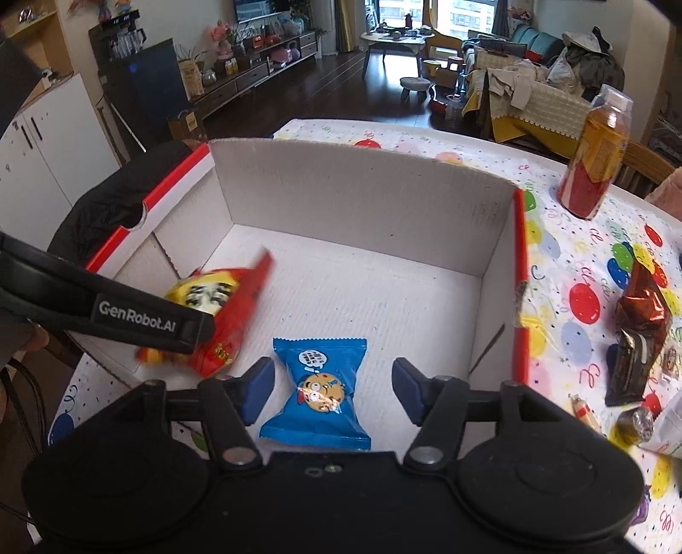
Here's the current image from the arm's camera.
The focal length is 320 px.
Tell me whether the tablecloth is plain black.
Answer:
No, it isn't.
Find the depth of the surface at (505,523). Measure in centimeters. No need to be exact. Leave out the unit.
Answer:
3
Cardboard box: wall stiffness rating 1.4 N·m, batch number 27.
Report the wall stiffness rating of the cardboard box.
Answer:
1.4 N·m
Depth estimate for the surface at (213,263), please. Measure in centimeters. No need to be exact. Leave out the unit.
Answer:
31
Which of the two, the blue cookie packet at (320,384) or the surface at (581,232), is further from the camera?
Answer:
surface at (581,232)
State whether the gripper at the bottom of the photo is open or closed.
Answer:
The gripper is open.
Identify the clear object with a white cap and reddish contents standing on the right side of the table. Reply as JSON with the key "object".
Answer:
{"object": "bottle"}
